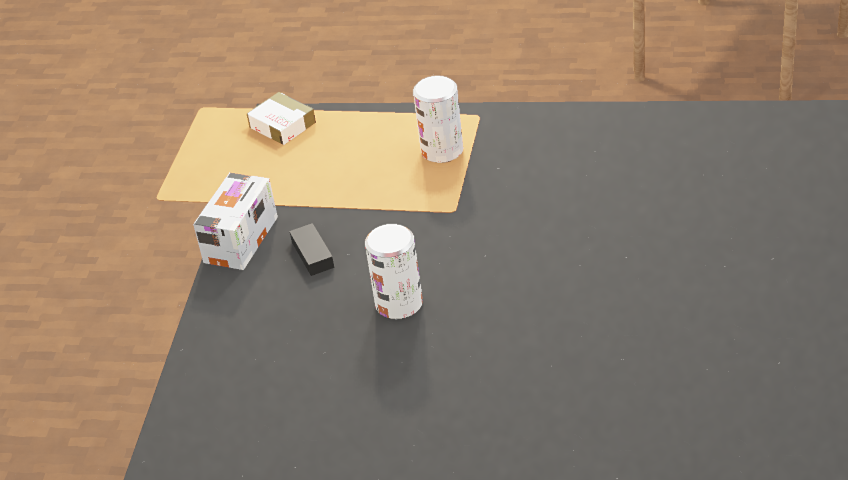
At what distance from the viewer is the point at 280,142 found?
94.16 inches

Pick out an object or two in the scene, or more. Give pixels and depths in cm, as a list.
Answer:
- box [235, 221]: 214.1 cm
- can [438, 119]: 225.5 cm

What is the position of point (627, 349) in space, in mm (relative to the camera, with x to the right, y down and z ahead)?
(267, 144, 1978)

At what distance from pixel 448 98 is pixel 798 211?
1.751 feet

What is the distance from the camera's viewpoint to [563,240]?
2.15 metres

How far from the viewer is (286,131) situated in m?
2.38

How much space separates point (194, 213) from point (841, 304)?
6.191 feet

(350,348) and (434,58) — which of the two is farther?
(434,58)

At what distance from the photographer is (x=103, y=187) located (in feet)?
11.95

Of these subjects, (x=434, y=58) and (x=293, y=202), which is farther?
(x=434, y=58)

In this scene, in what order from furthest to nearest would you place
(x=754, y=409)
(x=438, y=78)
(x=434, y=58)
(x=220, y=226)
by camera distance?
(x=434, y=58), (x=438, y=78), (x=220, y=226), (x=754, y=409)

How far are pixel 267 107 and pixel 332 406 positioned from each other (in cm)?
65.0

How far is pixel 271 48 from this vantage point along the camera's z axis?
4.03 m

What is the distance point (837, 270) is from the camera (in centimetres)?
205.0

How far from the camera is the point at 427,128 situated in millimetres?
2272

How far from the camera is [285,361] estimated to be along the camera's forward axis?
2025mm

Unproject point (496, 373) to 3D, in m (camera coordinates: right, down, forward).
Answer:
(0.095, 0.175, 1.969)

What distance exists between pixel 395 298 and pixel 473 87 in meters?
1.84
